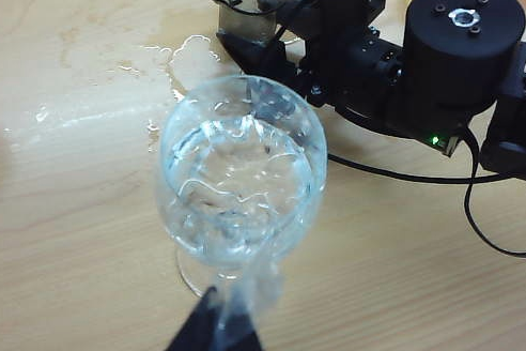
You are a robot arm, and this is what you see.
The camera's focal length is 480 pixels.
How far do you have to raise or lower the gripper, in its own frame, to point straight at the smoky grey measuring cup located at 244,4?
down by 3.3 cm
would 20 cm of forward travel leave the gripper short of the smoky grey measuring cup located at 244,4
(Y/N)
Y
